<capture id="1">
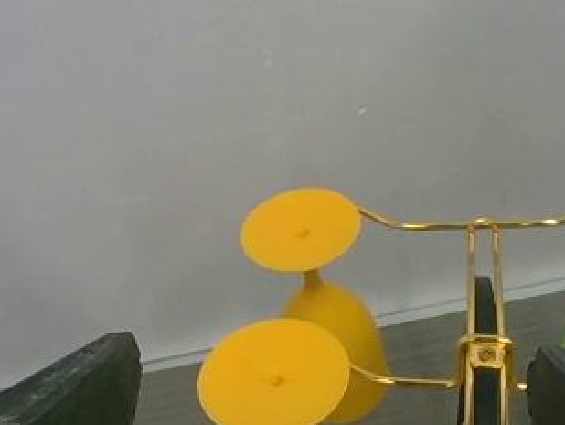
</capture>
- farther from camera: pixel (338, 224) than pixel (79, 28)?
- no
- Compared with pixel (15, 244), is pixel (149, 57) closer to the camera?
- yes
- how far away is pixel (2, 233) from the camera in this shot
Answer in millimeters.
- 623 mm
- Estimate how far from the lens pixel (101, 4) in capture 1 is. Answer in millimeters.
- 514 mm
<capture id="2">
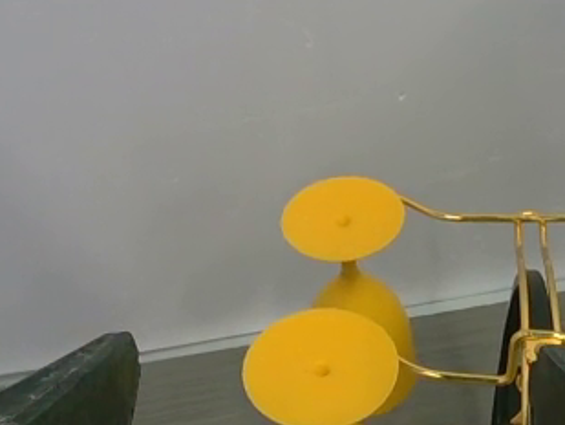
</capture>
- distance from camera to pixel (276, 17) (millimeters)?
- 525 mm
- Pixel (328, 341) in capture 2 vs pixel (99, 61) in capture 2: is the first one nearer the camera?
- yes
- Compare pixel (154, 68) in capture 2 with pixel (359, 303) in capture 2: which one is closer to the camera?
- pixel (359, 303) in capture 2
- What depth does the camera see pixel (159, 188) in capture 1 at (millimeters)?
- 612 mm
